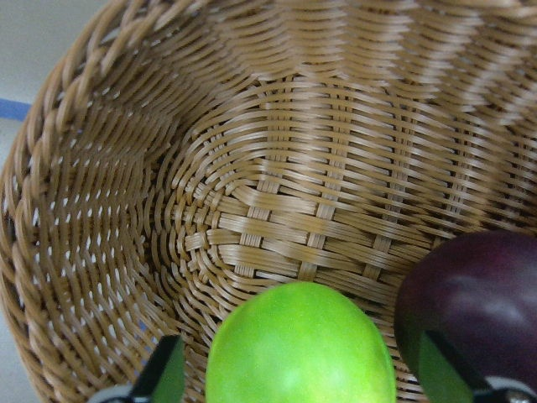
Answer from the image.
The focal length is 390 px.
Question: So is the purple apple seen at (483, 310) left of the fingers, or right of them?
Answer: right

Question: how far away is the purple apple seen at (483, 310) from the camera in this shot
Use cm.
Answer: 15

Question: Figure out if the end effector must move up or down in its own image frame to point at the purple apple seen at (483, 310).
Answer: up

